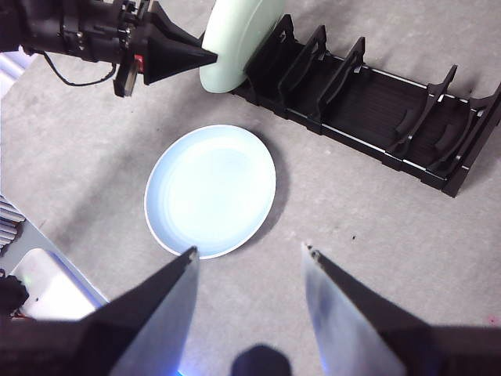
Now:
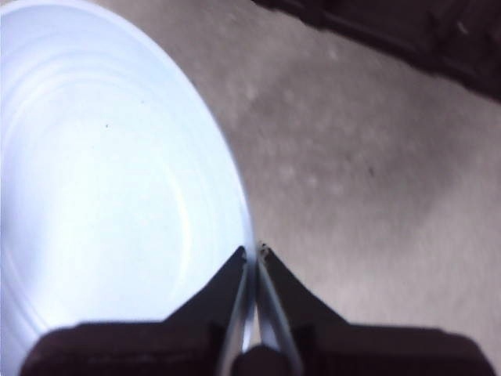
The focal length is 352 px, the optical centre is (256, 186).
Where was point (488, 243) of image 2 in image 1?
[439, 295]
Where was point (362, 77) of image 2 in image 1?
[344, 167]
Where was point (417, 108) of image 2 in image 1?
[384, 192]
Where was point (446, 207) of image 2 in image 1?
[406, 266]
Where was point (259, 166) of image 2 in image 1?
[263, 226]
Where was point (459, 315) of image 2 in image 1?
hidden
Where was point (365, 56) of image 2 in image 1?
[347, 154]
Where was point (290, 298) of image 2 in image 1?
on the gripper
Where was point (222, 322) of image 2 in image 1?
on the gripper
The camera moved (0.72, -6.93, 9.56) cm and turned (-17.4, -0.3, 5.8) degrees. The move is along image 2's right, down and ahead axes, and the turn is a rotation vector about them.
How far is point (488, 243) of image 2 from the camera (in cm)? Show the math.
Same point in image 1: (439, 295)
Lens distortion: small
With the camera's turn undone = (439, 295) rotated by (17.4, 0.3, -5.8) degrees = (439, 167)
Shift in y = 167 - 243 = -76 px
Pixels from centre = 167 - 186 = -19 px
Depth = (focal length * move down - pixels from centre * move ahead) / shift = (352 * (-6.93) - (-19) * 9.56) / (-76) = (-2439.36 - (-181.64)) / (-76) = -2257.72 / (-76) = 29.7 cm
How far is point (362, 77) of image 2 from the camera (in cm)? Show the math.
Same point in image 1: (344, 167)
Lens distortion: small
With the camera's turn undone = (344, 167) rotated by (17.4, 0.3, -5.8) degrees = (344, 45)
Shift in y = 45 - 77 = -32 px
Pixels from centre = 45 - 186 = -141 px
Depth = (focal length * move down - pixels from centre * move ahead) / shift = (352 * (-6.93) - (-141) * 9.56) / (-32) = (-2439.36 - (-1347.96)) / (-32) = -1091.4 / (-32) = 34.1 cm
